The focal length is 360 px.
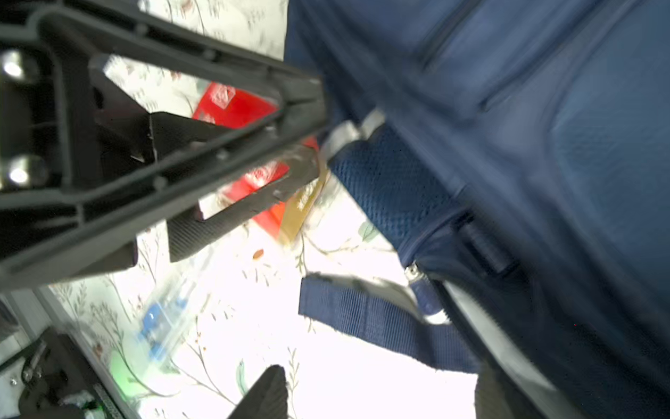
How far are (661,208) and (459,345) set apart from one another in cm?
11.7

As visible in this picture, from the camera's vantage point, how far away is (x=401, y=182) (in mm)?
184

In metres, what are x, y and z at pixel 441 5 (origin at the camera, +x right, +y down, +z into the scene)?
(0.049, -0.087, 0.152)

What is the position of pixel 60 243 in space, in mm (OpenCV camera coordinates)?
(-56, 6, 85)

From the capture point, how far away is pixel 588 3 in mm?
111

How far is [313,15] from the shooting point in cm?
21.2

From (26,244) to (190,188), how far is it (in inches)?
1.27

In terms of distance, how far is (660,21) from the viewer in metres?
0.099

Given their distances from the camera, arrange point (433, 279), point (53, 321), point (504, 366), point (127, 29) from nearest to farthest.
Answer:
1. point (127, 29)
2. point (504, 366)
3. point (433, 279)
4. point (53, 321)

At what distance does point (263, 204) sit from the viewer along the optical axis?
0.186m

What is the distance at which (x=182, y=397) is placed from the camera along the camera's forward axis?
0.292 metres

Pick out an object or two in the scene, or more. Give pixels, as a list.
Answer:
- red packet (236, 108)

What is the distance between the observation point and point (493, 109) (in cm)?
13.6

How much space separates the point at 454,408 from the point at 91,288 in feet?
1.120

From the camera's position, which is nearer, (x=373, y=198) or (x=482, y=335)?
(x=482, y=335)

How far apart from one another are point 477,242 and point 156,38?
136 millimetres

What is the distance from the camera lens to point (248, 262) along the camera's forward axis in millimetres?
285

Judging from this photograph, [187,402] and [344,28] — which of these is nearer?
[344,28]
